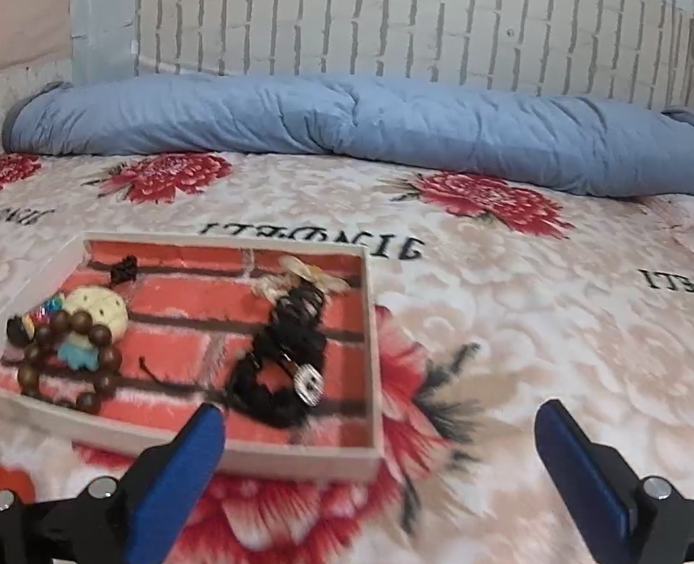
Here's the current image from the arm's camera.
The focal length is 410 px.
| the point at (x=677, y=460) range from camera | 0.208 m |
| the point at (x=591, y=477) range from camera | 0.071 m |
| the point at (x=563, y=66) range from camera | 0.965 m |
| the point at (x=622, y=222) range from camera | 0.630 m |
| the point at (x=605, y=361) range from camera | 0.306 m |
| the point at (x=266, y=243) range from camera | 0.404 m |
